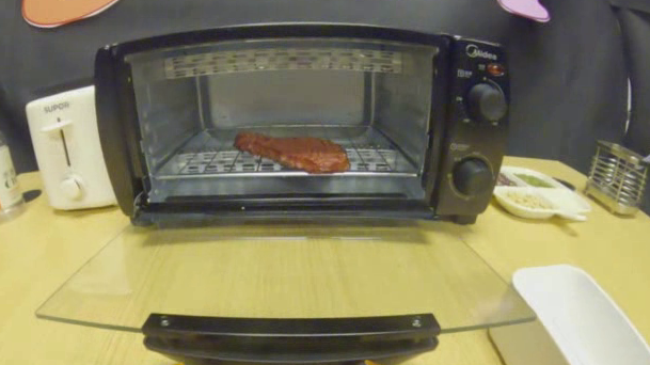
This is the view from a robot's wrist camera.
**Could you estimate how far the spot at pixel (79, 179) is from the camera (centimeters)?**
31.0 cm

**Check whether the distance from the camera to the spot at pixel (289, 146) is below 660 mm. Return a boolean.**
true

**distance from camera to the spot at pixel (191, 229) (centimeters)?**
29.6 cm

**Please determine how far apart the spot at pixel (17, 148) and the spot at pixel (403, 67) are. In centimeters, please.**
73.1 cm

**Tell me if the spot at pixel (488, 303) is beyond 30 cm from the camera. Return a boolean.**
false

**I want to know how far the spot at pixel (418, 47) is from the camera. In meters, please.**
0.252 m

